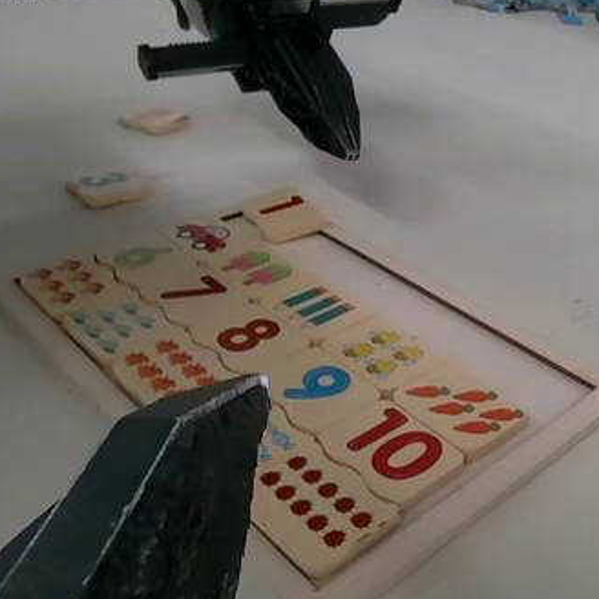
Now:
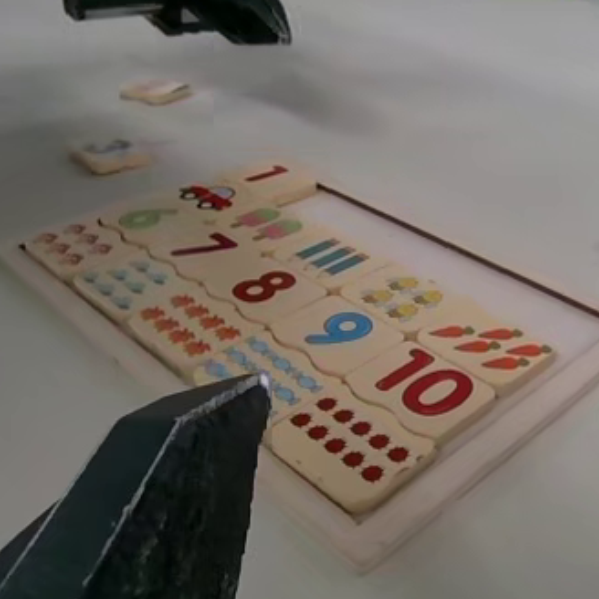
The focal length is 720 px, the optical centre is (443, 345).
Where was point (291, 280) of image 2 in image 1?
[275, 329]
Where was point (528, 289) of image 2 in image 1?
[507, 346]
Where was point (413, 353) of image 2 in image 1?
[387, 412]
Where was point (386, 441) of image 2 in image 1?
[351, 504]
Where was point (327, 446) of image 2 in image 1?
[293, 507]
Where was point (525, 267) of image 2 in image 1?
[505, 323]
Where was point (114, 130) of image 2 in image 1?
[112, 162]
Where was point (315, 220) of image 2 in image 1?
[305, 265]
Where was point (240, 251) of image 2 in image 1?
[228, 296]
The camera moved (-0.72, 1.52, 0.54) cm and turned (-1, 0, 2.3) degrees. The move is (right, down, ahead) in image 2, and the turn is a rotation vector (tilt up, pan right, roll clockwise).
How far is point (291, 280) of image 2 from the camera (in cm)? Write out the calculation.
In image 1: (275, 329)
Lens distortion: small
With the camera's turn undone = (275, 329) rotated by (1, 0, -2.3) degrees = (274, 323)
Parallax in y = 323 - 280 = 43 px
Pixels from centre = 323 - 345 = -22 px
Depth = (focal length * move down - pixels from centre * move ahead) / parallax = (720 * 1.52 - (-22) * 0.54) / 43 = (1094.4 - (-11.88)) / 43 = 1106.28 / 43 = 25.7 cm
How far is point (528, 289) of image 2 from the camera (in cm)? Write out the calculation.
In image 1: (507, 346)
Lens distortion: small
With the camera's turn undone = (507, 346) rotated by (1, 0, -2.3) degrees = (507, 331)
Parallax in y = 331 - 289 = 42 px
Pixels from centre = 331 - 345 = -14 px
Depth = (focal length * move down - pixels from centre * move ahead) / parallax = (720 * 1.52 - (-14) * 0.54) / 42 = (1094.4 - (-7.56)) / 42 = 1101.96 / 42 = 26.2 cm
